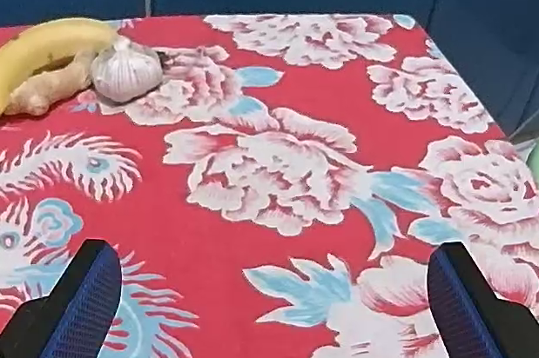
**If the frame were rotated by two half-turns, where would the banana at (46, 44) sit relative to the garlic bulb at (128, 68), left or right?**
Left

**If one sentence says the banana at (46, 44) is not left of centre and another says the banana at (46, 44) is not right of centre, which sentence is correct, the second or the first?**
The second

